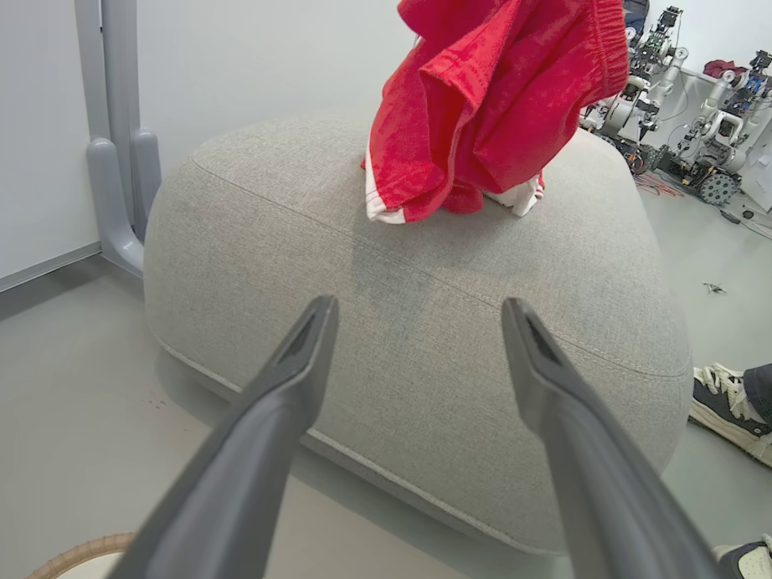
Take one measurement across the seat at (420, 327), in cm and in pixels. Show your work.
Actual size ≈ 52.8 cm
Edge pixels: (144, 294), (689, 359)
Size in pixels = √((689 - 144)² + (359 - 294)²) = 549 px
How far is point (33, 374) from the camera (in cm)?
49.0
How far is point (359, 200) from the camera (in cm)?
36.6
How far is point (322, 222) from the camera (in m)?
0.350
